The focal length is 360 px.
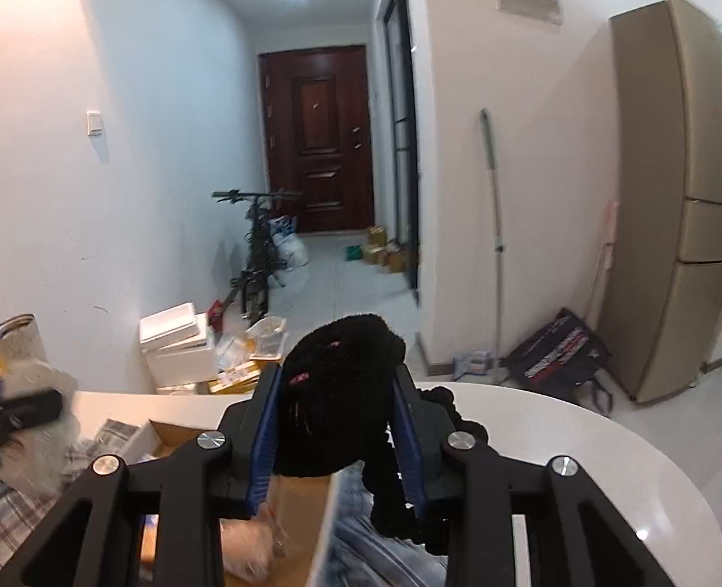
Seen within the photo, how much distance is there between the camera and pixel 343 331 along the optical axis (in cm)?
12.4

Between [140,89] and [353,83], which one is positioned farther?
[353,83]

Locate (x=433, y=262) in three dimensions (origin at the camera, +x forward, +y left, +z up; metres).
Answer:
(1.517, -0.312, 0.131)

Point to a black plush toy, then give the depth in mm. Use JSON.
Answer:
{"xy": [341, 393], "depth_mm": 104}

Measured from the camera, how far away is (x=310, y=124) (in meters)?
3.654

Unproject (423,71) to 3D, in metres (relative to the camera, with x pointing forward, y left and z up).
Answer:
(1.272, -0.280, 0.920)

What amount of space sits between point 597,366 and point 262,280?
1795 millimetres

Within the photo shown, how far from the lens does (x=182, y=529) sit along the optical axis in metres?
0.047

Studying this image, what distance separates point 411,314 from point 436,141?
125.5 centimetres

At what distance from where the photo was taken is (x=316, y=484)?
32.5cm

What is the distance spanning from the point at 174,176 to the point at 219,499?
1.972 meters

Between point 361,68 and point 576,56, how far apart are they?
2.890 m

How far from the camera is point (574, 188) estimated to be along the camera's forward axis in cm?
134.0

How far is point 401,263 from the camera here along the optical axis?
292.9cm

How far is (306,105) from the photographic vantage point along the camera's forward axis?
11.685 feet

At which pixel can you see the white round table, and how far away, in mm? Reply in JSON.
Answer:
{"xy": [594, 451], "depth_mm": 340}

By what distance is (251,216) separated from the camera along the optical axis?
2.299m

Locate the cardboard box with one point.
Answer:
[315,550]

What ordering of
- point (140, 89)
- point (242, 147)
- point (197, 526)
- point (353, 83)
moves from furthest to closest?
point (353, 83), point (242, 147), point (140, 89), point (197, 526)

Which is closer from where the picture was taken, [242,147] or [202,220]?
[202,220]
